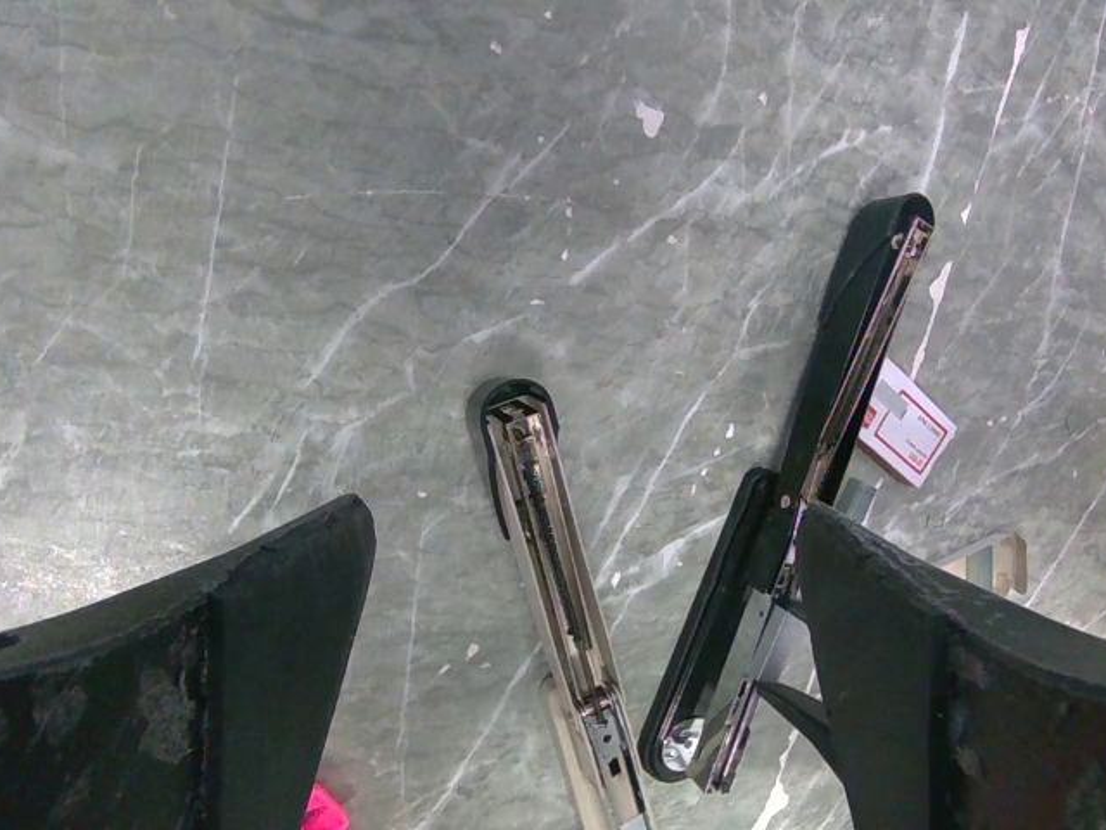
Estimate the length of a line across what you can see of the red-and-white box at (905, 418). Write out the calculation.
Real size ≈ 4.0 cm
Endpoints: (873, 454), (925, 397)
Size in the image = √((925 − 873)² + (454 − 397)²) = 77 px
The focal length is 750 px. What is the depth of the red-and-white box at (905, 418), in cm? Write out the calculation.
Distance from the camera = focal length × real size ÷ size in the image = 750 × 4.0 ÷ 77 = 39.0 cm
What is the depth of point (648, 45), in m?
0.28
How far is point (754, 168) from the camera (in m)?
0.31
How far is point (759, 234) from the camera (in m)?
0.32
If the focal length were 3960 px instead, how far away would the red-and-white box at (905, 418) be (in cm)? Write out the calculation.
Distance from the camera = focal length × real size ÷ size in the image = 3960 × 4.0 ÷ 77 = 205.7 cm
